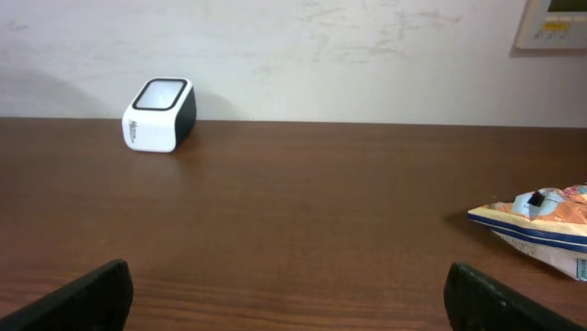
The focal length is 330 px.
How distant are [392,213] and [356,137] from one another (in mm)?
213

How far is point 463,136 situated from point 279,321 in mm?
475

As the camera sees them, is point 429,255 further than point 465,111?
No

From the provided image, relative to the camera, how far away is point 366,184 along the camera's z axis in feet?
1.460

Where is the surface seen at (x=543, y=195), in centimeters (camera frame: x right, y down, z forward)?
(23.5, 2.8, 30.8)

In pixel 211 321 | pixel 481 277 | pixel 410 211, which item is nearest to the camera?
pixel 481 277

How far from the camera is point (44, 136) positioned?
1.917 ft

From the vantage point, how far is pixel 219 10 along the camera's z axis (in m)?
0.552

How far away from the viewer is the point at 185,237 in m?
0.357

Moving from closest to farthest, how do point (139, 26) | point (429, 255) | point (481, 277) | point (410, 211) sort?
point (481, 277) < point (429, 255) < point (410, 211) < point (139, 26)

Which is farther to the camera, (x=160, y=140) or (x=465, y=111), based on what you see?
(x=465, y=111)

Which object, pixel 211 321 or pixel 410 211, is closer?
pixel 211 321

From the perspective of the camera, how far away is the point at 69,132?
0.597 m

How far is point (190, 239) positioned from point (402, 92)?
470 mm

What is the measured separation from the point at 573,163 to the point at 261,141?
0.486m

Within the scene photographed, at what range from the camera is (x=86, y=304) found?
74 mm

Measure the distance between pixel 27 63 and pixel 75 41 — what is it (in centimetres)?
11.7

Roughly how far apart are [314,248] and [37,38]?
0.639m

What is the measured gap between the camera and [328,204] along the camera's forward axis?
40.7 centimetres

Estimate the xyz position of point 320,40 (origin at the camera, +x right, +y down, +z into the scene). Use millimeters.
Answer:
(49, -223, 574)

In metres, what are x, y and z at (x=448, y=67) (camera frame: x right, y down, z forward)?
(0.284, -0.179, 0.593)

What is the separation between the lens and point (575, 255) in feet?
0.915

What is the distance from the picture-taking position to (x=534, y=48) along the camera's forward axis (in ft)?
1.879
